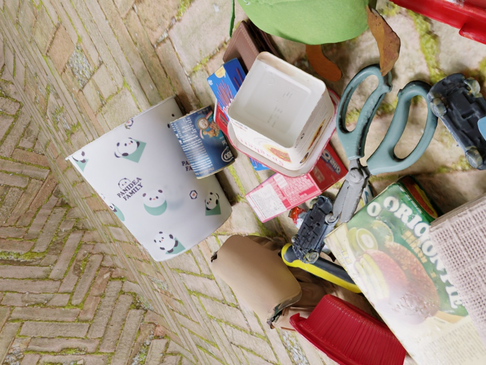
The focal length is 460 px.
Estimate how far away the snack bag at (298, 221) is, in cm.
72.0
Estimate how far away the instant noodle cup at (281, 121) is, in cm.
51.0
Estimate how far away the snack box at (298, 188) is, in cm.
67.8
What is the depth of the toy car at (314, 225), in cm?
67.4
